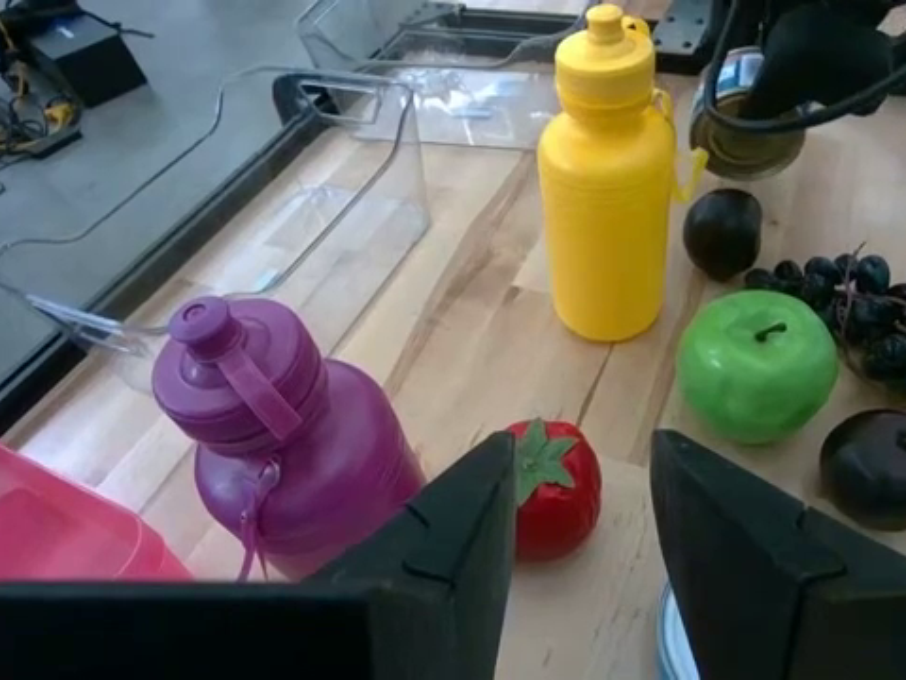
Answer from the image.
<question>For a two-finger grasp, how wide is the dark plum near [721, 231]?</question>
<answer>5.0 centimeters</answer>
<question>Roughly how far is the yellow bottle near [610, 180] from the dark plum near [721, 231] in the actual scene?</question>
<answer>12.8 centimeters</answer>
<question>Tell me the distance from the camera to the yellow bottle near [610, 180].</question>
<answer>30.5 centimeters</answer>
